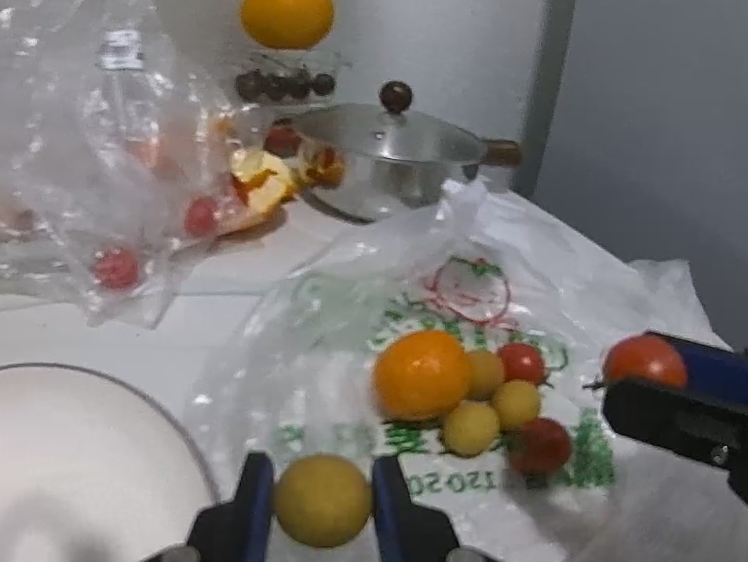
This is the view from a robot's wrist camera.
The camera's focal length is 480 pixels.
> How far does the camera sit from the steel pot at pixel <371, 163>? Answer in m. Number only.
0.339
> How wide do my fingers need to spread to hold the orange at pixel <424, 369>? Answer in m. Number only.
0.044
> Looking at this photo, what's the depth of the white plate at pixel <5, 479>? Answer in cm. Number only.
16.9
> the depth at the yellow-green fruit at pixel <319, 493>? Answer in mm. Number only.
110
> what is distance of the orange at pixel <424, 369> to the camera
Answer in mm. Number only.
199
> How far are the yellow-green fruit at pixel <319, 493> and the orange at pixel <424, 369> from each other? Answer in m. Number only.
0.103
